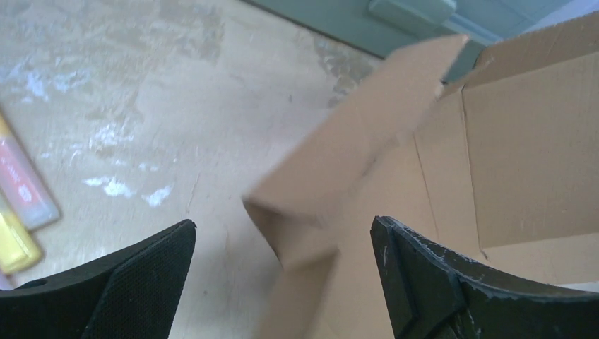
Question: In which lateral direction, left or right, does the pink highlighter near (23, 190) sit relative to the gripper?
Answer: Left

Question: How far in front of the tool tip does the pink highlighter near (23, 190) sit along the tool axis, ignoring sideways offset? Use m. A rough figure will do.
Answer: 0.07 m

